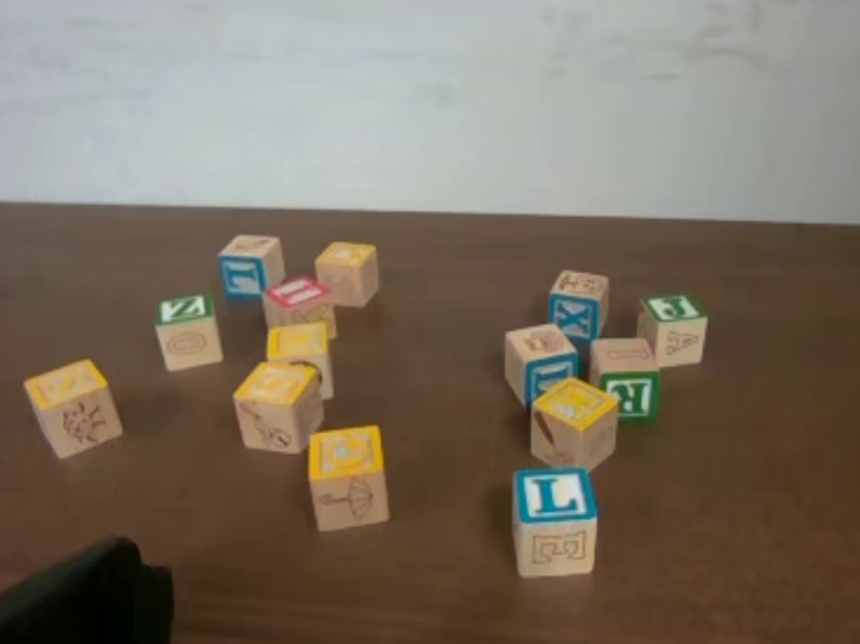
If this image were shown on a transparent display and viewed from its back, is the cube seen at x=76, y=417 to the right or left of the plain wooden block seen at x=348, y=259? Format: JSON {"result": "right"}
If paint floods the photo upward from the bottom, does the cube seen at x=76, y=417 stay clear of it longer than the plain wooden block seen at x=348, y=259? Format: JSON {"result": "no"}
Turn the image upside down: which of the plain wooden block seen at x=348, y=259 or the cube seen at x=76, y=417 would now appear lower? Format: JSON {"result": "the plain wooden block"}
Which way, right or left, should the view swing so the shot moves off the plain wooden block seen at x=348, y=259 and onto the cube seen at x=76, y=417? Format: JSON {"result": "left"}
